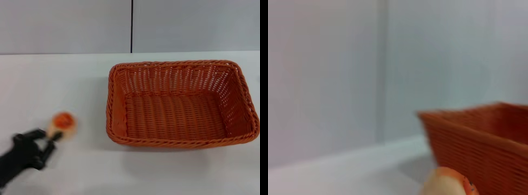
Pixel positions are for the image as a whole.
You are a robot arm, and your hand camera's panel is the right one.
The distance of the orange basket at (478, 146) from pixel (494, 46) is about 49.7cm.
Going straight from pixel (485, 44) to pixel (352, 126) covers 46.4cm.
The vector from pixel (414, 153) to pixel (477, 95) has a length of 32.1cm.
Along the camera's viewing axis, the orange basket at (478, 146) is 36.2cm out.
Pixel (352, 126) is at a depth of 53.0cm.
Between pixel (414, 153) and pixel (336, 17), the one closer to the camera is pixel (336, 17).
